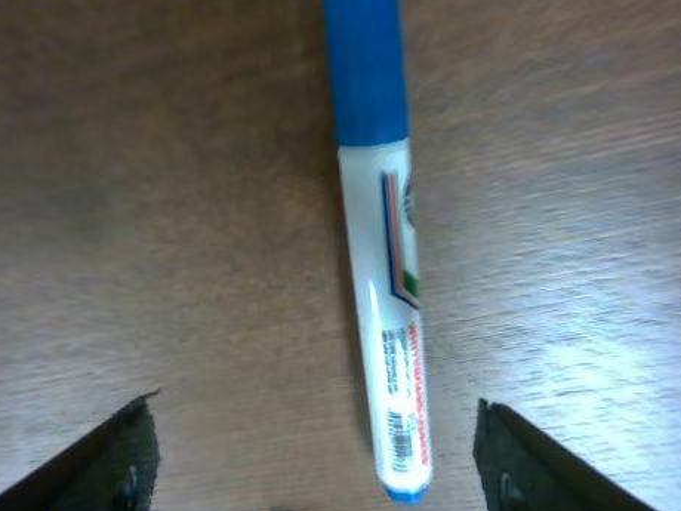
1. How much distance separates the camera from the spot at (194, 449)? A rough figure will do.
Roughly 15 cm.
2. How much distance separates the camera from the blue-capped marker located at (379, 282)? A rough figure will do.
Roughly 11 cm.
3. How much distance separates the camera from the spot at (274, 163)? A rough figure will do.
Roughly 12 cm.
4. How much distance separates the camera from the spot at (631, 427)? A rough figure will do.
Roughly 14 cm.
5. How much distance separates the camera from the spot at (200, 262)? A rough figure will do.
Roughly 13 cm.
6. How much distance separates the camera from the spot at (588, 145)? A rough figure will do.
Roughly 11 cm.
